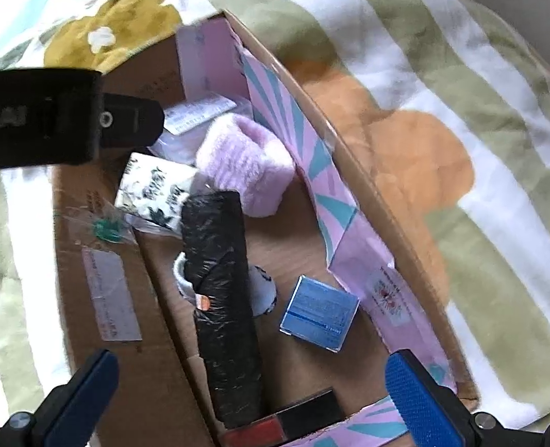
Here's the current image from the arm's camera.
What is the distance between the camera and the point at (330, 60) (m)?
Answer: 0.285 m
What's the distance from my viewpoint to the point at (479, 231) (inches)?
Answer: 8.3 in
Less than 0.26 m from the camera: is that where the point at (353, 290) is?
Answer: yes
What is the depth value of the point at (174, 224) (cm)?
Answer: 20.2 cm
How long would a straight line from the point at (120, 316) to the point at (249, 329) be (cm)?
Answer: 7.7 cm
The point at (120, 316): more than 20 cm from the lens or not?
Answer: no
